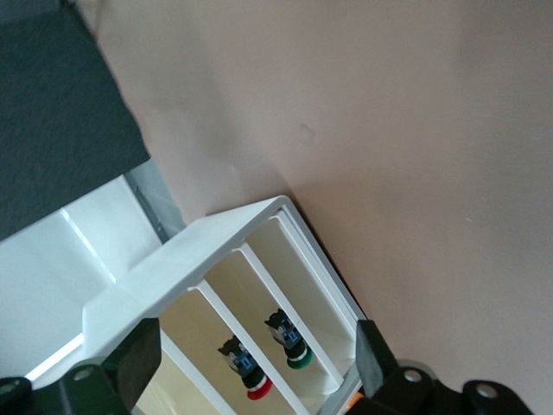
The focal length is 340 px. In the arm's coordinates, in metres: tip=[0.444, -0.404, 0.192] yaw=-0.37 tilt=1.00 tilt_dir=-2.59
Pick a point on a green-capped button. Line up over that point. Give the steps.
Green-capped button: at (294, 353)
Going straight down, the gripper lands at: (436, 153)
Gap right in the picture ≈ -0.049 m
Gap up in the picture ≈ -0.297 m
Picture right, in the arm's axes = (cos(yaw), sin(yaw)) = (cos(-0.37), sin(-0.37)) = (0.932, -0.362)
Picture up, in the arm's axes = (-sin(yaw), cos(yaw)) = (0.362, 0.932)
Move = gap right · picture right + gap up · picture up = -0.049 · (0.932, -0.362) + (-0.297) · (0.362, 0.932) = (-0.153, -0.259) m
New position = tip + move = (0.444, -0.404) + (-0.153, -0.259) = (0.291, -0.663) m
Length of the move = √((-0.153)² + (-0.259)²) = 0.301 m
Already lined up (within 0.02 m)? 0.301 ≥ 0.02, so no
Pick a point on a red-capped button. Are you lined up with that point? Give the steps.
Red-capped button: at (251, 380)
Going straight down, the gripper lands at: (436, 153)
Gap right in the picture ≈ -0.066 m
Gap up in the picture ≈ -0.296 m
Picture right, in the arm's axes = (cos(yaw), sin(yaw)) = (cos(-0.37), sin(-0.37)) = (0.932, -0.362)
Picture up, in the arm's axes = (-sin(yaw), cos(yaw)) = (0.362, 0.932)
Move = gap right · picture right + gap up · picture up = -0.066 · (0.932, -0.362) + (-0.296) · (0.362, 0.932) = (-0.169, -0.252) m
New position = tip + move = (0.444, -0.404) + (-0.169, -0.252) = (0.275, -0.656) m
Length of the move = √((-0.169)² + (-0.252)²) = 0.303 m
Lined up (within 0.02 m)? 0.303 ≥ 0.02, so no
